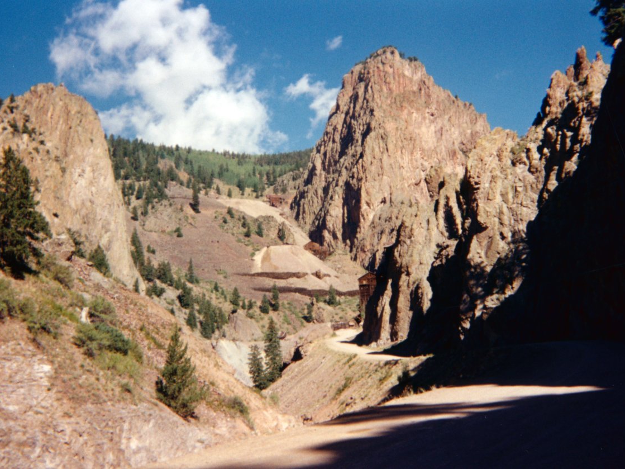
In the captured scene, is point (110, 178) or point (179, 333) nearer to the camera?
point (179, 333)

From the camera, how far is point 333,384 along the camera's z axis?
32.2 m

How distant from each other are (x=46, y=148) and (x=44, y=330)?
147ft

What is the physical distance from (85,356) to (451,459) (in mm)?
11262

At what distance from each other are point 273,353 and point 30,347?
3576cm

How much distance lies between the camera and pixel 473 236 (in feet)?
92.4

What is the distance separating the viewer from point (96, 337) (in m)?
14.8

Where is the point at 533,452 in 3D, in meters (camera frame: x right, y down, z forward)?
(2.81, 2.77, 6.03)

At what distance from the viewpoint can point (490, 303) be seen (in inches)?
950

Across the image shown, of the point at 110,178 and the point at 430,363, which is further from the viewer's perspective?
the point at 110,178

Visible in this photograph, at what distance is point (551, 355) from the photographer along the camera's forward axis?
46.4 feet

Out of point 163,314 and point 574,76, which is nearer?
point 163,314

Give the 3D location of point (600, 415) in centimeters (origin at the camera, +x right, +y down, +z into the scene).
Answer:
(442, 277, 726)

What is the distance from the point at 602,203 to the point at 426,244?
24093mm

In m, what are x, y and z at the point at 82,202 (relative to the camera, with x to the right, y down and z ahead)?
(-25.33, -3.49, 51.87)

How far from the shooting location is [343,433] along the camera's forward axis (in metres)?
9.17

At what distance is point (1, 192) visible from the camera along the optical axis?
15.3 meters

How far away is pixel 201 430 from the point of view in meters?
14.7

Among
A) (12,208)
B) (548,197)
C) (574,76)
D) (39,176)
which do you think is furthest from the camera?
(39,176)

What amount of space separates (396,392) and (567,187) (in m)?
12.9

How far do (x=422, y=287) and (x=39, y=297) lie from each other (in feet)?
94.6

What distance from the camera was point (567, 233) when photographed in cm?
2098

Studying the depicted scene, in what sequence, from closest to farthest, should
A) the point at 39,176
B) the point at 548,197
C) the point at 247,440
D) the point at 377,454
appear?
1. the point at 377,454
2. the point at 247,440
3. the point at 548,197
4. the point at 39,176
